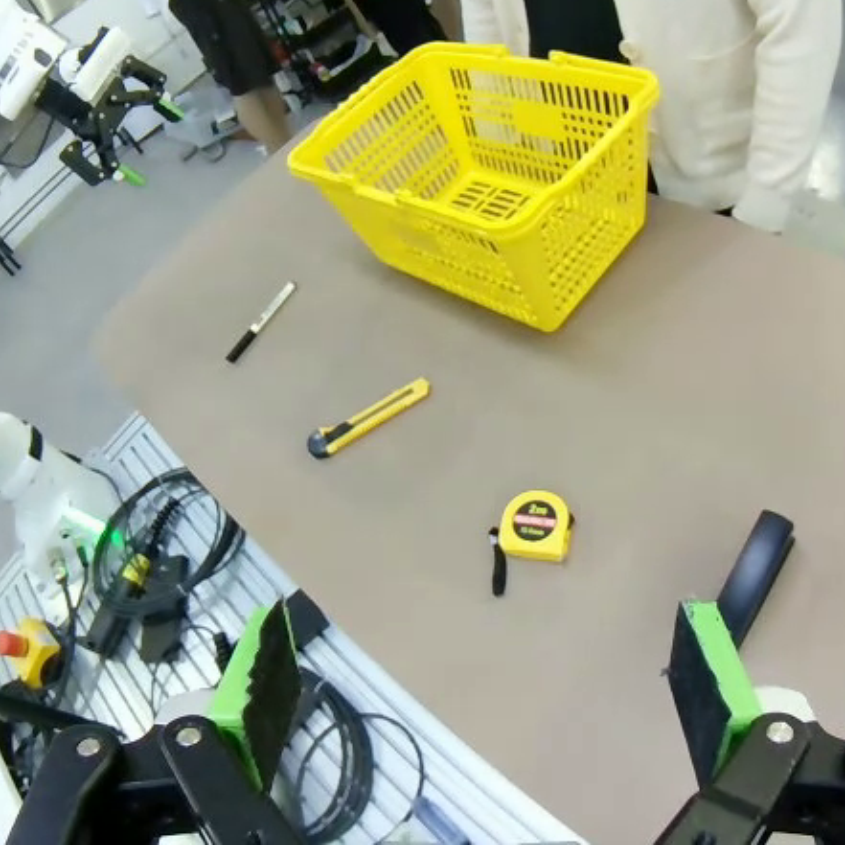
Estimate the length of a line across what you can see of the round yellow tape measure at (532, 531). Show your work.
Physical span ≈ 7.4 cm
Opposite edges: (495, 553), (568, 511)
Span in pixels = √((568 - 495)² + (553 - 511)²) = 84 px
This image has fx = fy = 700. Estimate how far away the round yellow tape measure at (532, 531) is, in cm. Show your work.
Distance from the camera = focal length · physical span / span in pixels = 700 · 7.4 / 84 = 61.7 cm
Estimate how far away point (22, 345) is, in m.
2.864
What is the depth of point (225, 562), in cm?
86.3
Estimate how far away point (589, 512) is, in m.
0.597
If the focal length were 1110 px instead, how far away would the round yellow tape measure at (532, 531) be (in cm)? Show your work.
Distance from the camera = focal length · physical span / span in pixels = 1110 · 7.4 / 84 = 97.8 cm
